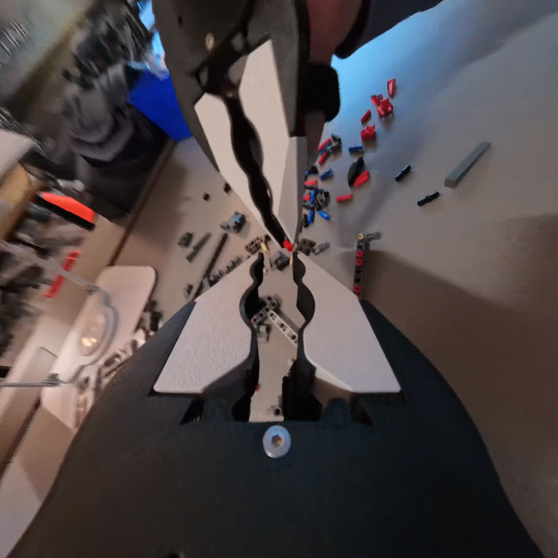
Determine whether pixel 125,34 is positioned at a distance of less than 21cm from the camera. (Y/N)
N
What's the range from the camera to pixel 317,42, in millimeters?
Looks like 125mm.
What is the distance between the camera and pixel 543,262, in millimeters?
About 151mm.
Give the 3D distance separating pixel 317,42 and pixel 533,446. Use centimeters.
Around 24.2cm, point to point.
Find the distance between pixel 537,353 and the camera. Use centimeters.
The camera is 13.6cm from pixel 537,353.
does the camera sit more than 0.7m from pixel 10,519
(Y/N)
N
